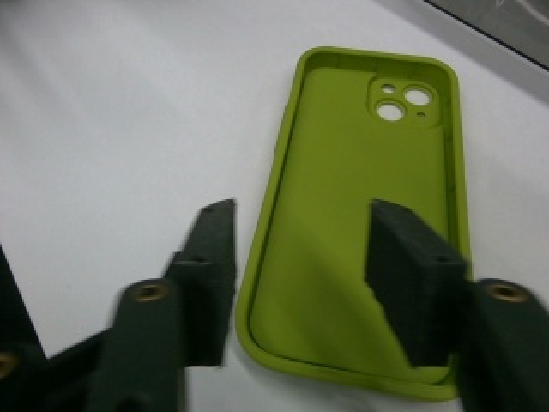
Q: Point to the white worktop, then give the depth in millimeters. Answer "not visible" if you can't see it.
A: x=96, y=112, 187mm
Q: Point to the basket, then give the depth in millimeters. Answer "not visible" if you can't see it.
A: not visible
